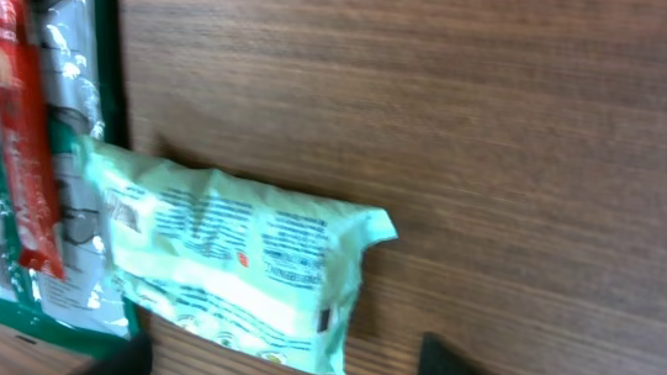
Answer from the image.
Q: Relative to my gripper, is the red packet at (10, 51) on the left or the right?
A: left
Q: by how far is the red packet above or below the gripper axis in the wrist cam image
(Unit: centimeters) Digits only. Use signs: + is down.
A: -6.1
Q: From the fingertips, how far forward (along the gripper axis) is the pale green pouch? (Unit: centimeters) Digits only.
A: 5.0
Q: how far do I still have to push forward to be even with the red packet
(Unit: centimeters) Digits only.
A: 10.0
Q: Does the end effector have to travel left to line up with the pale green pouch? Return a boolean.
A: true
